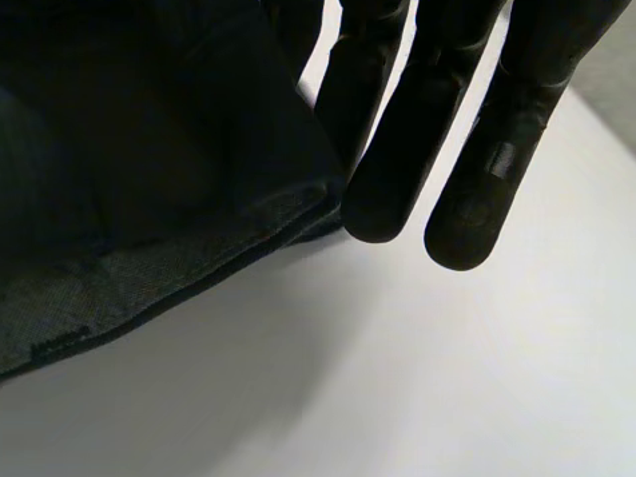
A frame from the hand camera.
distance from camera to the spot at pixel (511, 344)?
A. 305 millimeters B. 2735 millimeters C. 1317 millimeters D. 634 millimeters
A
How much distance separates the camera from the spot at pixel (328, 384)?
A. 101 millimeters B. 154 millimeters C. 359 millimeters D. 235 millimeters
D
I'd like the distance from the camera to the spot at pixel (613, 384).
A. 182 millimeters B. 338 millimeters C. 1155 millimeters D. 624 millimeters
B
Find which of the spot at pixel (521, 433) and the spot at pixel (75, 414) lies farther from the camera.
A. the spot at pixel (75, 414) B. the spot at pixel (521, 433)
B
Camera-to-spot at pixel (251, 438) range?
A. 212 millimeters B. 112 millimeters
A
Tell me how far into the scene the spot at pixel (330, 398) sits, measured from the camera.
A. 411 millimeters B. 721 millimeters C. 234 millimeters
C
